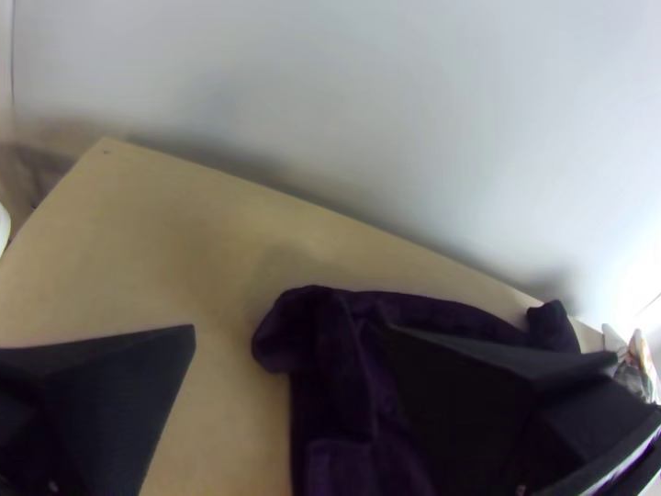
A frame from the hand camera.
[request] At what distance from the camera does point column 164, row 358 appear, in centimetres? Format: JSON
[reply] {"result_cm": 7.5}
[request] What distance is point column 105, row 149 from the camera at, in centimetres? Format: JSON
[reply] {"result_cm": 28.8}
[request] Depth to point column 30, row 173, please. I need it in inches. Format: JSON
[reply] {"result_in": 18.9}
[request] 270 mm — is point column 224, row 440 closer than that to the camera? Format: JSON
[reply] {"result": true}
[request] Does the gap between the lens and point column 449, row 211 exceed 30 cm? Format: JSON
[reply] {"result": true}
